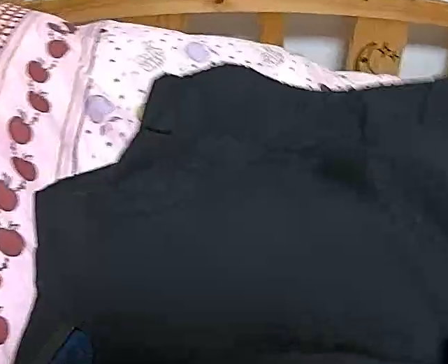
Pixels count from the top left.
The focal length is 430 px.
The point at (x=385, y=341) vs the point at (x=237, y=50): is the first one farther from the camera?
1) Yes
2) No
2)
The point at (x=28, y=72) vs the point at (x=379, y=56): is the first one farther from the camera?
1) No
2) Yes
1)
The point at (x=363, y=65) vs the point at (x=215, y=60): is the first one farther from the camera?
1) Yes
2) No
1)
